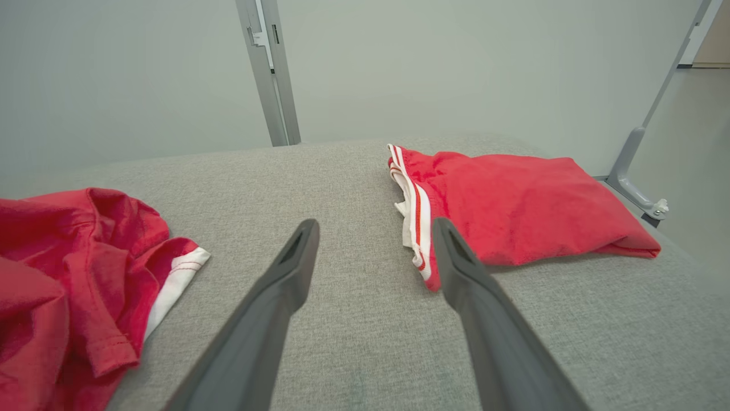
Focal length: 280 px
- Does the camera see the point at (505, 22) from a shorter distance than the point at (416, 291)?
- nope
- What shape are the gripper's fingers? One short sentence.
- The gripper's fingers are long and narrow with rounded tips.
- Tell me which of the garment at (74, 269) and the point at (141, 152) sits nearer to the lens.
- the garment at (74, 269)
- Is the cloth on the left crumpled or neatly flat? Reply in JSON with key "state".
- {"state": "crumpled"}
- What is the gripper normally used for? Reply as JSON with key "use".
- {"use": "grasping objects"}
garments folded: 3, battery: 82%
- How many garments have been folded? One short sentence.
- 3 garments have been folded.
